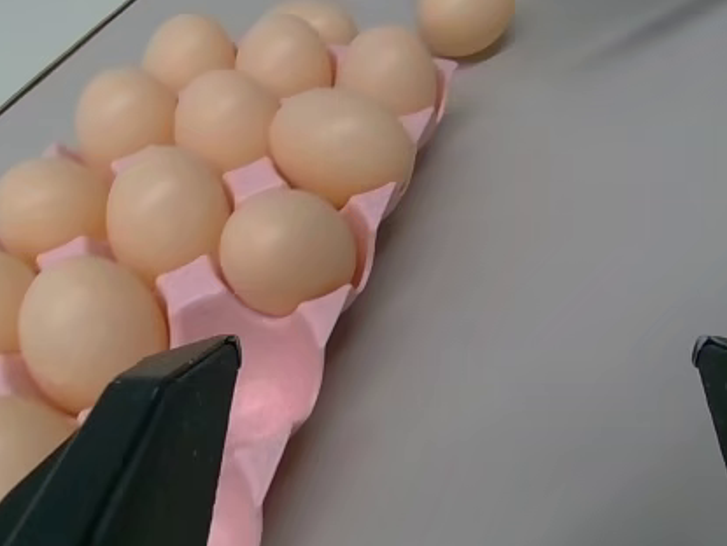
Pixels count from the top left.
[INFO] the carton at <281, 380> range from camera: 199 millimeters
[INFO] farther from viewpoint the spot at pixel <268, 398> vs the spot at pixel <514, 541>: The spot at pixel <268, 398>
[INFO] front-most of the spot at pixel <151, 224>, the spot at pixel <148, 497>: The spot at pixel <148, 497>
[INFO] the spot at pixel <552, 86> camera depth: 292 millimeters
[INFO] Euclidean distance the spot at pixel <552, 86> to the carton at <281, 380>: 177 millimeters
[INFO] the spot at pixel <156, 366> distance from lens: 83 millimeters
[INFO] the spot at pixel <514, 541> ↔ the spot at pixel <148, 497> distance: 124 millimeters
